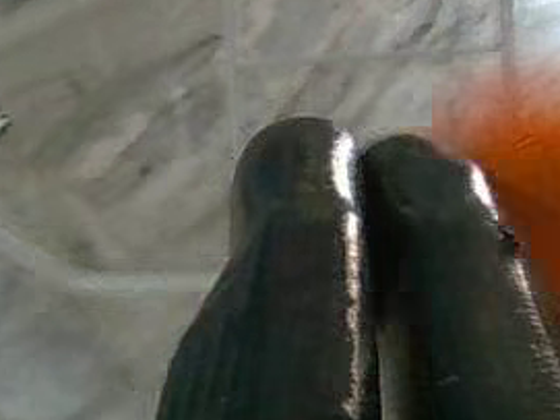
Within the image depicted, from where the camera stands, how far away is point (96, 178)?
122.3 cm

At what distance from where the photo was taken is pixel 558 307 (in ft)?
0.226

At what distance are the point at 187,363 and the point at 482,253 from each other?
26 millimetres

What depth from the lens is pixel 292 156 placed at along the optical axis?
87 mm

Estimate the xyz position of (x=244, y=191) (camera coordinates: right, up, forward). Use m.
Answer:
(-0.004, 0.002, 0.086)

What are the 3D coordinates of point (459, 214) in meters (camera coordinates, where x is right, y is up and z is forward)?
(0.017, 0.000, 0.077)

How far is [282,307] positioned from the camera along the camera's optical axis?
0.067 m

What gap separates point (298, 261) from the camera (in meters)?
0.070

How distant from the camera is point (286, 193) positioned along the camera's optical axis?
0.260ft

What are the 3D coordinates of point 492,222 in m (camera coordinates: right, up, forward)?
(0.020, -0.001, 0.077)

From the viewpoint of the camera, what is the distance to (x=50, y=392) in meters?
0.985

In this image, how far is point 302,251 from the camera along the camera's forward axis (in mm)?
71

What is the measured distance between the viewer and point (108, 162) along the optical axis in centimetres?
124.7
